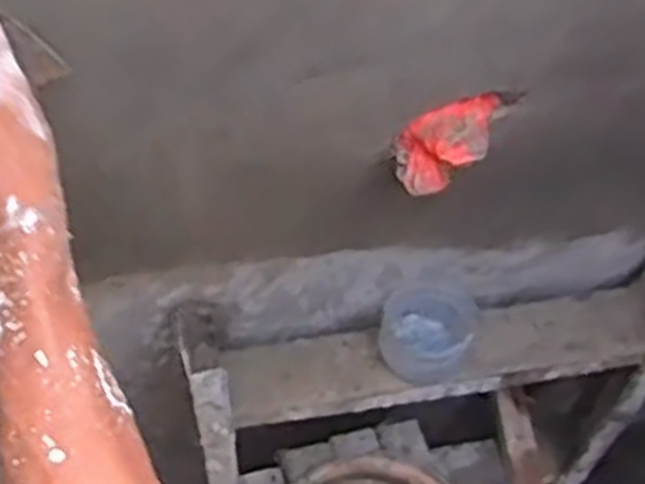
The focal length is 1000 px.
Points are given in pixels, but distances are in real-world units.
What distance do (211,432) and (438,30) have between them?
1.827 ft

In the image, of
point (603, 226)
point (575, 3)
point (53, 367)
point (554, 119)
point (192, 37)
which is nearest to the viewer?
point (53, 367)

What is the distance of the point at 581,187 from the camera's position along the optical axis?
34.12 inches

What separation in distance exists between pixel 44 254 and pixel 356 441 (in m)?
0.940

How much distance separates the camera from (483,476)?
4.637ft

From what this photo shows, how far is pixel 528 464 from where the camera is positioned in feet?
4.564

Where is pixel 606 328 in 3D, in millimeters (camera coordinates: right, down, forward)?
(286, 91, 1063)

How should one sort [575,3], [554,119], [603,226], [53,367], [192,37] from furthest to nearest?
[603,226] > [554,119] > [575,3] > [192,37] > [53,367]

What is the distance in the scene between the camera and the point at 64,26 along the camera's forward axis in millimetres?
519

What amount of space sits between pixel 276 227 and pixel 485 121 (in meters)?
0.208

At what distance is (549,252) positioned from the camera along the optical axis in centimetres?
102.2

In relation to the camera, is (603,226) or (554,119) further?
(603,226)

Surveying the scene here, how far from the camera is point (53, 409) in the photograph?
427mm

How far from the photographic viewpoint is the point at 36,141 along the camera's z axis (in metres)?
0.463

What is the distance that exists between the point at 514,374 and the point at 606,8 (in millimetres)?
518

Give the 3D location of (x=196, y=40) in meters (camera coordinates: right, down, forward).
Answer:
(-0.069, -0.109, 0.548)

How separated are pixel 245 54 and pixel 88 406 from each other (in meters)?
0.232

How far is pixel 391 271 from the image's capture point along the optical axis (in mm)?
989

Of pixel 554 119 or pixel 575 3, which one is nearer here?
pixel 575 3

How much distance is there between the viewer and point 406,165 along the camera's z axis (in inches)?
28.10

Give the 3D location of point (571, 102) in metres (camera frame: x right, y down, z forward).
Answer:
(0.165, -0.092, 0.711)

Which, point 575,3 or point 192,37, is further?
point 575,3

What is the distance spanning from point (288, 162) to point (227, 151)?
0.067 m
